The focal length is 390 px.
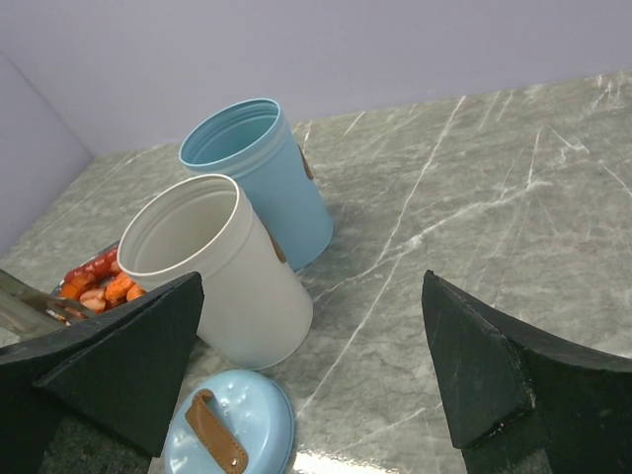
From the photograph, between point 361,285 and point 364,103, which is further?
point 364,103

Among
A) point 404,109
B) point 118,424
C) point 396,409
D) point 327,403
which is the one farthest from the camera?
point 404,109

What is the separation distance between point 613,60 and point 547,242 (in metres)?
0.29

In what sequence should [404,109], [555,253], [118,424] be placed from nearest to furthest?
[118,424] → [555,253] → [404,109]

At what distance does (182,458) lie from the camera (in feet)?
0.99

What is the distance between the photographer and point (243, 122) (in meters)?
0.41

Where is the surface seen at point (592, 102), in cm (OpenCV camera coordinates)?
(31.9, -15.7, 45.5)

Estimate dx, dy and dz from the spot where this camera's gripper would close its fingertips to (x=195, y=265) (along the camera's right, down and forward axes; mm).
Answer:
(-81, 2, 113)

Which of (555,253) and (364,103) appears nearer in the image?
(555,253)

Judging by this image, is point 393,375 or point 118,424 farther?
point 393,375

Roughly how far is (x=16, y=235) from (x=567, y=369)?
92.9 cm

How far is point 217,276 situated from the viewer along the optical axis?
0.906ft

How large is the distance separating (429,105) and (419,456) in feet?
1.51

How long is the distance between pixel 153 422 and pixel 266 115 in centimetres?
34.1

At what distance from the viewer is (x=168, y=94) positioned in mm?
701

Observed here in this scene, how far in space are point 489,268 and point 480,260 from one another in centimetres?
1.2

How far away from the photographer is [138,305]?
107 mm

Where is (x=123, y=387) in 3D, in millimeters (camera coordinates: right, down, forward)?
(-48, 37, 92)

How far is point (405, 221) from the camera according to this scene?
1.402 feet

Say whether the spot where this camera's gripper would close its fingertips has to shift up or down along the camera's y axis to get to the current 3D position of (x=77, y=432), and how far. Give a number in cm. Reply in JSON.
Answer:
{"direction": "down", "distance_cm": 2.0}

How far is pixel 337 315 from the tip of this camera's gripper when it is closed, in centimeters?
23.4

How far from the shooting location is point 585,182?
0.38 meters

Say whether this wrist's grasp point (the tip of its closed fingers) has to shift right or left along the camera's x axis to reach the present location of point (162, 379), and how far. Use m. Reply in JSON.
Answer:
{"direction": "left", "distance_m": 0.042}

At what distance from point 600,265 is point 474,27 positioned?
33.3cm

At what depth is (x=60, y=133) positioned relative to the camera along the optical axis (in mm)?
829

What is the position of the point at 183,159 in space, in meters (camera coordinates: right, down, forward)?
(-0.130, -0.070, 0.360)

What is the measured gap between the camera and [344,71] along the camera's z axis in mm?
578
